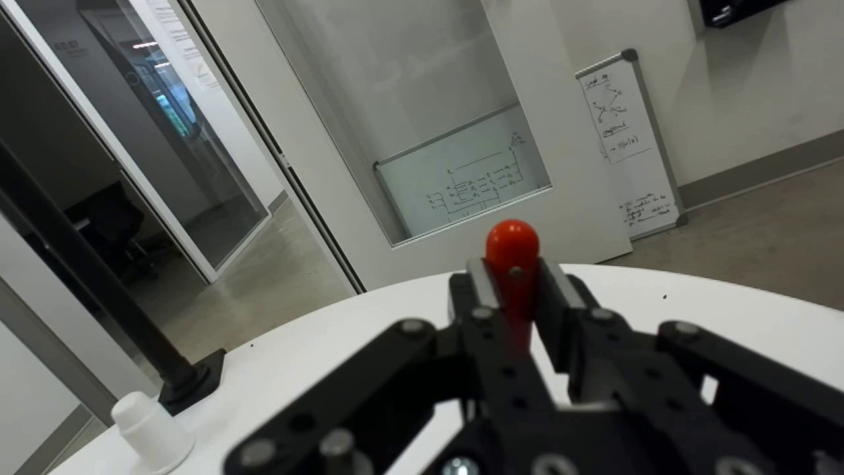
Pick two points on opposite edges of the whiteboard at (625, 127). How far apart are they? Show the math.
True size ≈ 61.8 cm
Endpoints: (605, 60), (657, 231)
Size in pixels = √((657 - 605)² + (231 - 60)²) = 179 px
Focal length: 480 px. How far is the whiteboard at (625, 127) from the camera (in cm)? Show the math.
Depth = focal length × true size / size in pixels = 480 × 61.8 / 179 = 165.7 cm
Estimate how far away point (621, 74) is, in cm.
152.5
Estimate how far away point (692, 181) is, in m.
1.709
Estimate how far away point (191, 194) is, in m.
3.876
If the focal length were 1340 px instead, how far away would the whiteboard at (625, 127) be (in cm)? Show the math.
Depth = focal length × true size / size in pixels = 1340 × 61.8 / 179 = 462.6 cm
